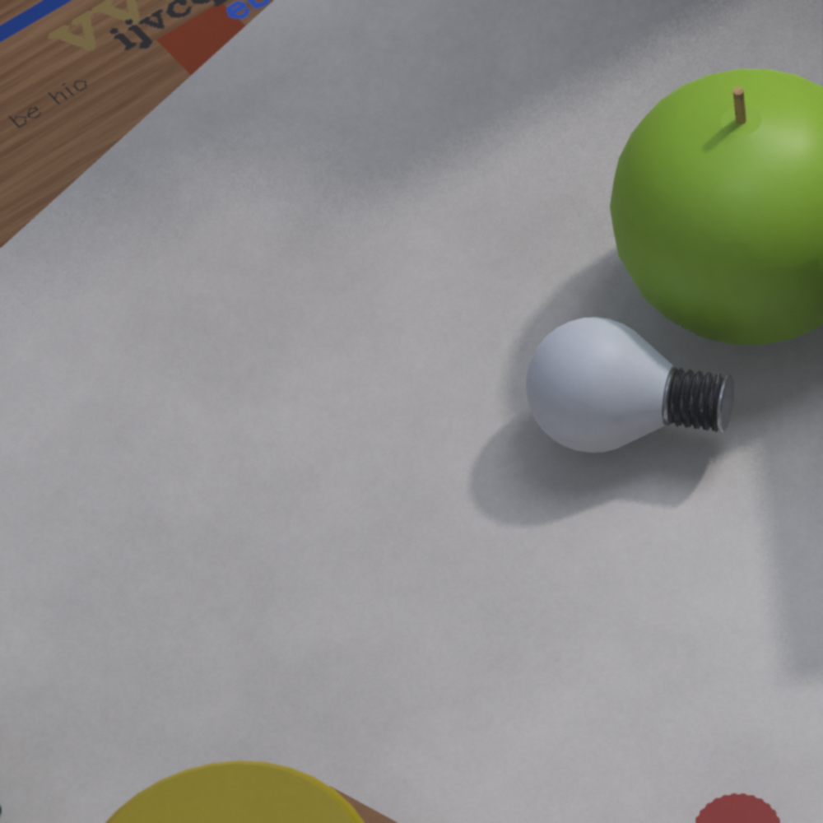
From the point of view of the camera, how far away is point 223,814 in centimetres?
64.5

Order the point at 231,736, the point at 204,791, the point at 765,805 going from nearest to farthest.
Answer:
the point at 204,791, the point at 765,805, the point at 231,736

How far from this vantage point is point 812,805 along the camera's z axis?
796 mm

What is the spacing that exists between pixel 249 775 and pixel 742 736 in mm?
190

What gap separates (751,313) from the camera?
0.843 m

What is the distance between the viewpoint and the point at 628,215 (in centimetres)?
84.9

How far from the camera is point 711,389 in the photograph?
2.766 feet

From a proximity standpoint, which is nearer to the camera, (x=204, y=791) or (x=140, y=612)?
(x=204, y=791)

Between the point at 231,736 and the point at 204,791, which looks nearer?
the point at 204,791

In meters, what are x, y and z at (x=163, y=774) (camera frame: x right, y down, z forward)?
(-0.056, 0.082, 0.824)

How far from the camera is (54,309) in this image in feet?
3.000

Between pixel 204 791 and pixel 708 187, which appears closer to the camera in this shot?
pixel 204 791

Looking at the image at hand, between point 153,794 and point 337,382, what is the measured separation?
0.824 feet

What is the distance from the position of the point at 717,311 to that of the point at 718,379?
0.052ft

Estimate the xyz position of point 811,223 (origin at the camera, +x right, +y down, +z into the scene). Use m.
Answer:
(0.092, -0.043, 0.833)

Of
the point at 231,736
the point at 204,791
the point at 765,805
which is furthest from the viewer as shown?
the point at 231,736

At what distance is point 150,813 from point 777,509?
243mm

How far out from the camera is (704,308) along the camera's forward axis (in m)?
0.845

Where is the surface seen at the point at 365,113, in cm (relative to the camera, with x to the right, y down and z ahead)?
(-1.2, -7.7, 94.1)

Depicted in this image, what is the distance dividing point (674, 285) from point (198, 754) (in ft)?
0.506

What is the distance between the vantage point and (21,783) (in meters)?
0.828

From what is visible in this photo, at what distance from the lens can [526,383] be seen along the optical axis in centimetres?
85.4

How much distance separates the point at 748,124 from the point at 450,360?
0.099 m
